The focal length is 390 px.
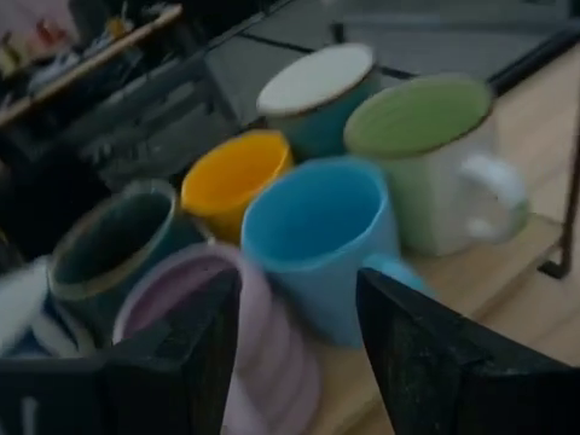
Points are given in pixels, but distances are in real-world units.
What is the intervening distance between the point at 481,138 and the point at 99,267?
0.834ft

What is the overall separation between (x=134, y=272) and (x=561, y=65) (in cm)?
53.2

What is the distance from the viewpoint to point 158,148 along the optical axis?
7.983ft

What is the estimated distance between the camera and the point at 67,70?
2073 mm

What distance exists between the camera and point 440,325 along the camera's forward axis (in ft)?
0.239

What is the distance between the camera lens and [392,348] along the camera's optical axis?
85mm

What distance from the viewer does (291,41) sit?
295.0 cm

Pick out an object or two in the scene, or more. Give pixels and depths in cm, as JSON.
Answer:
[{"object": "lavender mug", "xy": [277, 358], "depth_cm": 19.6}]

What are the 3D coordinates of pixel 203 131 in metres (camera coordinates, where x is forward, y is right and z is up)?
(2.392, -0.535, 0.532)

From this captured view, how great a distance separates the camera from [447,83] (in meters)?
0.247

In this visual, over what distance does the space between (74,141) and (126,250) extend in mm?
2142

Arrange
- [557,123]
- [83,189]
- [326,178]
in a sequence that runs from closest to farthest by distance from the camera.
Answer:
1. [326,178]
2. [557,123]
3. [83,189]

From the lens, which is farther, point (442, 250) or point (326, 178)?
point (442, 250)

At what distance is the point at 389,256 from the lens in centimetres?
20.6

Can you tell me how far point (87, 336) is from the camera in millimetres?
260

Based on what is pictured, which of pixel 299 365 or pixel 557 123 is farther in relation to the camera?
pixel 557 123

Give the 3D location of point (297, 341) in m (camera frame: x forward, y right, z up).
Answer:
(0.217, 0.004, -0.069)

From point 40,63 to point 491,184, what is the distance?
2.764m
